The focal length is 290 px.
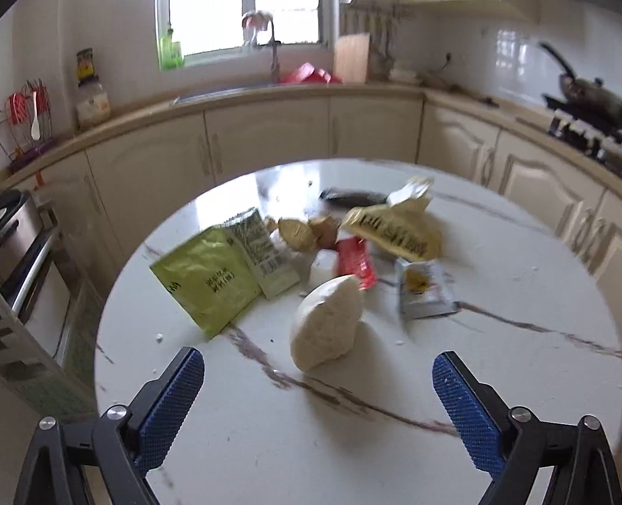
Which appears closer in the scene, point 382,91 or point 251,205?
point 251,205

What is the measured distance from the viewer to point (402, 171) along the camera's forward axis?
1.588 ft

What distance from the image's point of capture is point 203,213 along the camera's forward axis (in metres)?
0.379

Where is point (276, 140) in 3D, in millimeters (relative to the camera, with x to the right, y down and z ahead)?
(-125, -405, 992)

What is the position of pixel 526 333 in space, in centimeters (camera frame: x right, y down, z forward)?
(19.8, 7.1, 20.6)

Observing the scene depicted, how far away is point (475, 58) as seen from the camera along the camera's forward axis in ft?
3.979

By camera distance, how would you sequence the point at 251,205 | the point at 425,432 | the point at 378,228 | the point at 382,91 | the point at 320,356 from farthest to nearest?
1. the point at 382,91
2. the point at 251,205
3. the point at 378,228
4. the point at 320,356
5. the point at 425,432

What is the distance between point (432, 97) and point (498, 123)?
0.352m

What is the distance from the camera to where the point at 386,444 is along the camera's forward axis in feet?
0.489

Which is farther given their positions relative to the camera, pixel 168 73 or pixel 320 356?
pixel 168 73

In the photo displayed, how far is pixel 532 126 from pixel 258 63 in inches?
49.79

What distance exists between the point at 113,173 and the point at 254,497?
1052mm

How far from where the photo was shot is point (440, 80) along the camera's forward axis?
138.7 centimetres

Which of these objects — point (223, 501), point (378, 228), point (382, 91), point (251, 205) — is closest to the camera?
point (223, 501)

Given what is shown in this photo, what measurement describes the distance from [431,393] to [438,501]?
8.0cm

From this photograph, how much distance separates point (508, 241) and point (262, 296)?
1.023 ft

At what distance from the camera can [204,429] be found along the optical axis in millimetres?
157

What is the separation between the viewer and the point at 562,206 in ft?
1.974

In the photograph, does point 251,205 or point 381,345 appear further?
point 251,205

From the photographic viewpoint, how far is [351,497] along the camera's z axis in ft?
0.402

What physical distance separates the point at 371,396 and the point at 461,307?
123mm

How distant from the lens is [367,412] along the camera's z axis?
168mm

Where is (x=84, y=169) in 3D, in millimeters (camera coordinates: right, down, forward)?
(-793, -306, 764)
